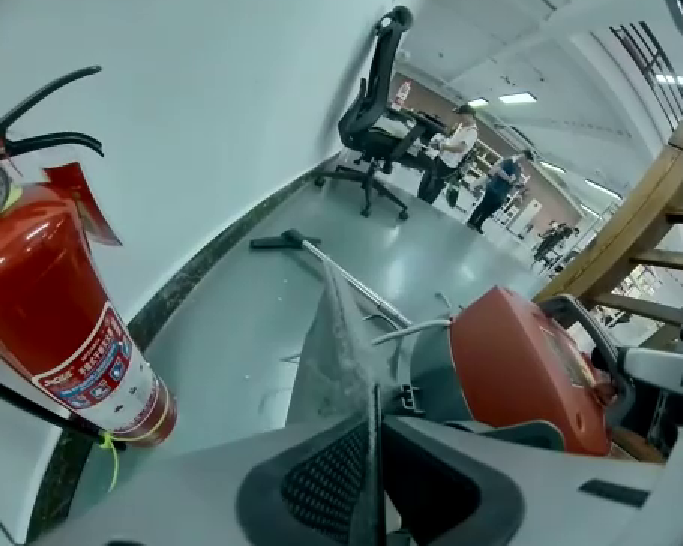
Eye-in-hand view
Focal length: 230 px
(1) which is nearer, the spot at (195, 360) or the spot at (548, 216)
Solution: the spot at (195, 360)
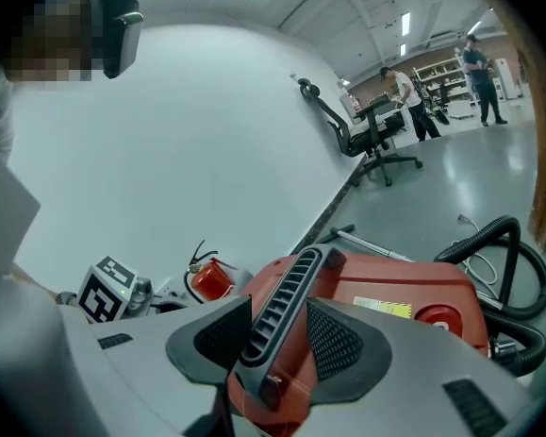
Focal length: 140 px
(2) which is nearer, the spot at (300, 227) or the spot at (216, 310)
Solution: the spot at (216, 310)
